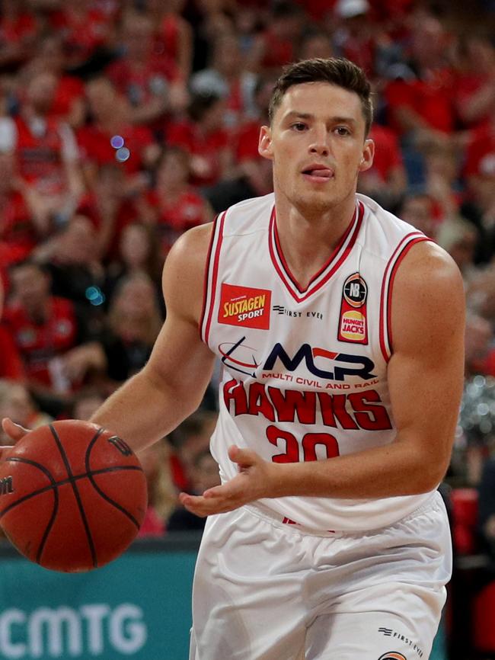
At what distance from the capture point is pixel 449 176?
21.5m

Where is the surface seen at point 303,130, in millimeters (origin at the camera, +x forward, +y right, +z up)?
(7024, 170, 603)

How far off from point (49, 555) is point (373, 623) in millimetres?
935

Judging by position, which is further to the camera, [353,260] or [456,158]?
[456,158]

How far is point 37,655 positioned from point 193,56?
11628 millimetres

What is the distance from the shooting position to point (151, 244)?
16531 mm

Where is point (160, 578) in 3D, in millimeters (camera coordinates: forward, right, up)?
(11551, -434, -1234)

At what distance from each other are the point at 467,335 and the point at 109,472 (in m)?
9.29

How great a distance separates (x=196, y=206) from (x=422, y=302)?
11539 mm

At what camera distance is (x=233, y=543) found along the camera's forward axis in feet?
24.1

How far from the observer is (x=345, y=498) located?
21.3 ft

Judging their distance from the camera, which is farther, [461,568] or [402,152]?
[402,152]

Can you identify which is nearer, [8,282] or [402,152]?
[8,282]

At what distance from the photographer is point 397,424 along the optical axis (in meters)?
6.63

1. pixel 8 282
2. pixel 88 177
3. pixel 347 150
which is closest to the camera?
pixel 347 150

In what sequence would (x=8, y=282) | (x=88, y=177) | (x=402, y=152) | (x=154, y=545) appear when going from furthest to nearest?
(x=402, y=152), (x=88, y=177), (x=8, y=282), (x=154, y=545)

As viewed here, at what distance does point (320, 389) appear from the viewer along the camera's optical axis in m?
6.92

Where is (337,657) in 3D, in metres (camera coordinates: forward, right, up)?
(6.46, 0.25, -0.91)

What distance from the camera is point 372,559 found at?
693 centimetres

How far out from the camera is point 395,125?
22.4 meters

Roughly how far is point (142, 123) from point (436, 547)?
1311 cm

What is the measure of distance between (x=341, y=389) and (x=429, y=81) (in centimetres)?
1675

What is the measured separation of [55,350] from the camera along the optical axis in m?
15.3
